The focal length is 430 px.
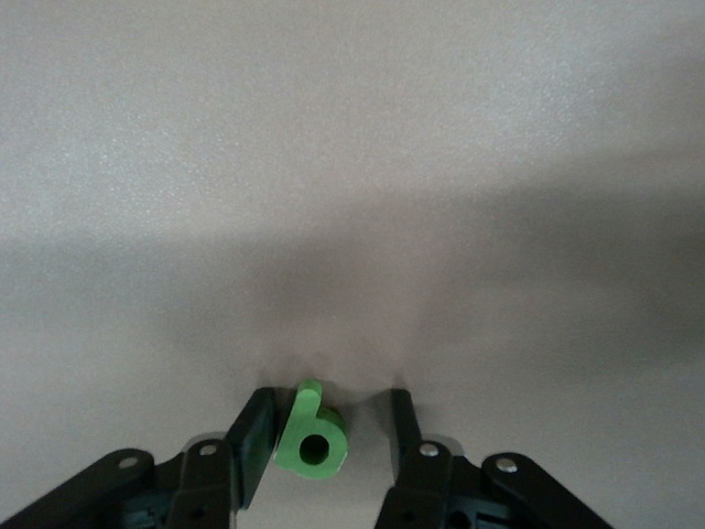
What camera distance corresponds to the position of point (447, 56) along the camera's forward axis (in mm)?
136

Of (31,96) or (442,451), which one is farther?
(31,96)

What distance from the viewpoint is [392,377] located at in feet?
0.50

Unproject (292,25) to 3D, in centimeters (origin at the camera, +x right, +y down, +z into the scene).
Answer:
(-2.0, -7.7, 13.4)

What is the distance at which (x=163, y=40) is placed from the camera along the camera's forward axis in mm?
136

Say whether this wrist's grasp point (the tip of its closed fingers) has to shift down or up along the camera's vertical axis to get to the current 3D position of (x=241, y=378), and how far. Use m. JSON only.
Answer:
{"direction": "up", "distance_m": 0.023}

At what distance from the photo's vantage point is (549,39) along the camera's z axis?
0.13 metres

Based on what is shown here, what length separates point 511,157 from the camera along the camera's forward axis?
14.0cm

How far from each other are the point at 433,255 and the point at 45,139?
5.32 inches

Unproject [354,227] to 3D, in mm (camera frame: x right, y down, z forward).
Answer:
(-1, -14, 144)

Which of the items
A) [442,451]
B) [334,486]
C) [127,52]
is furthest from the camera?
[334,486]

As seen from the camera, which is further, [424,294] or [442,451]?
[424,294]

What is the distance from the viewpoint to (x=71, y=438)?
158 millimetres

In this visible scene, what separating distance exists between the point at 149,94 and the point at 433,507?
0.473ft

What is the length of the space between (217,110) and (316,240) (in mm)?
53

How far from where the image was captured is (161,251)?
0.15m

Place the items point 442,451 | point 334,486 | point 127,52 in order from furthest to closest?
point 334,486 → point 127,52 → point 442,451

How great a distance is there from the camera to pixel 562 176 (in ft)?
0.46

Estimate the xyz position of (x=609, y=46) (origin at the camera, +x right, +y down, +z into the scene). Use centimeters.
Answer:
(8.1, -7.1, 13.5)

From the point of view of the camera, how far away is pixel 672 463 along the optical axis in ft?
0.52

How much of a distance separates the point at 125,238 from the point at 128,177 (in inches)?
0.81

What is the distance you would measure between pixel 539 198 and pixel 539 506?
0.304 ft

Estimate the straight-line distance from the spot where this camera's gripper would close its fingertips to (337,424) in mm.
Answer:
18

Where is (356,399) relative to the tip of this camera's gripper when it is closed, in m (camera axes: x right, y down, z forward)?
(0.010, -0.015, -0.010)

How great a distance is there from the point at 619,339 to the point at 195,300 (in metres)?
0.15

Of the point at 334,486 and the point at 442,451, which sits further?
the point at 334,486

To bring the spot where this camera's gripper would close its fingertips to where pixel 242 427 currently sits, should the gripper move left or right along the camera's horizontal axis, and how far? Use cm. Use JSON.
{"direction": "left", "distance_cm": 2.5}
